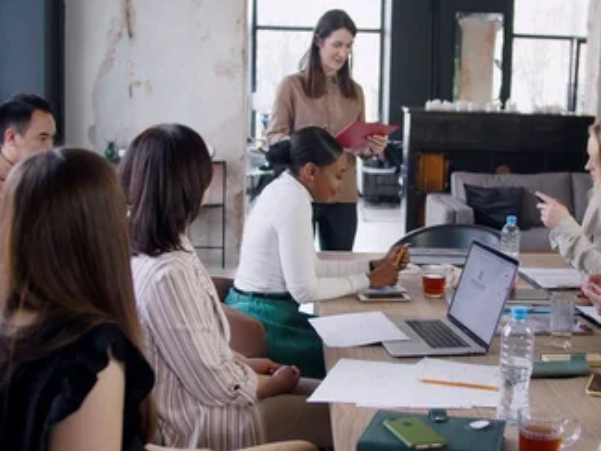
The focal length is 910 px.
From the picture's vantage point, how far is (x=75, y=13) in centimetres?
631

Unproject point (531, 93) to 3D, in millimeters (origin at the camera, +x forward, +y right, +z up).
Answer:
(12960, 3353, 1916)

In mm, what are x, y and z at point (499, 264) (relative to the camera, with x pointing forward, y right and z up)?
(2358, 525, -103)

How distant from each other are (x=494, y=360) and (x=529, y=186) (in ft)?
15.7

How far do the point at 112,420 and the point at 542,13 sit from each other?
12390 mm

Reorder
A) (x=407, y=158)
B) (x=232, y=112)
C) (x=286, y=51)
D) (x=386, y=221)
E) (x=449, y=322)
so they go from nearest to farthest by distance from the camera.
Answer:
(x=449, y=322)
(x=232, y=112)
(x=407, y=158)
(x=386, y=221)
(x=286, y=51)

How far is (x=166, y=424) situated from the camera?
2.16 metres

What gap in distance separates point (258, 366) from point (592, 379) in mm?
965

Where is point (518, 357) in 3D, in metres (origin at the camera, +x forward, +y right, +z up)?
(2.08, 0.51, -0.31)

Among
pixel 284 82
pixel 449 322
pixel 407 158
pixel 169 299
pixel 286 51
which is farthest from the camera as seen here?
pixel 286 51

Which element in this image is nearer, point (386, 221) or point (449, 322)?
point (449, 322)

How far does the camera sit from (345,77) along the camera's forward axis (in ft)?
15.3

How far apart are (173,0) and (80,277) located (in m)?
5.14

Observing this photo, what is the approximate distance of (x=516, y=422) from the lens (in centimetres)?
179

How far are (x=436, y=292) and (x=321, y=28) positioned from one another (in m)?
1.93

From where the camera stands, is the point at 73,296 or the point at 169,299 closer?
the point at 73,296

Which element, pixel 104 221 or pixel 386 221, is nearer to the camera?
pixel 104 221

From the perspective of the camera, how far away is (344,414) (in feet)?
6.08

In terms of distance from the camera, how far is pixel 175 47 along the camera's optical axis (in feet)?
20.8

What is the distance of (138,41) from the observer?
20.8ft

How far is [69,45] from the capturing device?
6.33 meters

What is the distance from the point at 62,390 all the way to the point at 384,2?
38.4ft

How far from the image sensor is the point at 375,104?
12732 mm
